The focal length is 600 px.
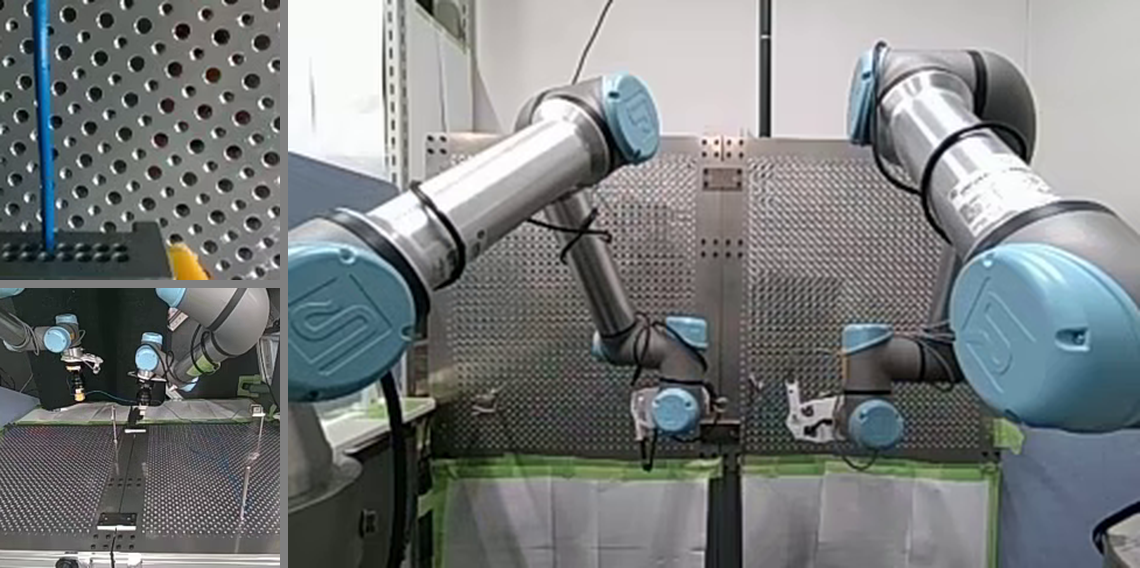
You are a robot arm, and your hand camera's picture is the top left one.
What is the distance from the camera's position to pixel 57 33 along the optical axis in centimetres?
32.5

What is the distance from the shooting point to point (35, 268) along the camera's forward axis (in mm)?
114

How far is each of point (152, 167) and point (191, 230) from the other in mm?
45

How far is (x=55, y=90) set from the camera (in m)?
0.338

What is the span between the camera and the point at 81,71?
33.5 centimetres

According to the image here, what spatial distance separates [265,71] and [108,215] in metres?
0.119

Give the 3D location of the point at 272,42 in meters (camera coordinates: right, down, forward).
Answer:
(0.066, -0.049, 0.322)

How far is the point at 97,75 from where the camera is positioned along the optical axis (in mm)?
332

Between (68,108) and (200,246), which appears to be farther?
(200,246)

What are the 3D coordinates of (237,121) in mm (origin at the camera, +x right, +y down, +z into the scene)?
(52, -10, 339)

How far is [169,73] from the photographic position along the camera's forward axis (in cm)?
33.3

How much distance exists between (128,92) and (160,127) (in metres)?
0.026

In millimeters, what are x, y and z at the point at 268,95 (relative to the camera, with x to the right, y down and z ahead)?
(67, -23, 331)

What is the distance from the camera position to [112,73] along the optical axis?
1.086ft

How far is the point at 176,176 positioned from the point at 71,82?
80 mm

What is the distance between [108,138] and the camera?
0.343 m

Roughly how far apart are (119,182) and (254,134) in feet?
0.261

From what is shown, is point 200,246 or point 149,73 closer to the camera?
point 149,73

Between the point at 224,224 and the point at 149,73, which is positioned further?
the point at 224,224

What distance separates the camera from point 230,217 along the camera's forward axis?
354mm

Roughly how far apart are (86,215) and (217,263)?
0.082 meters
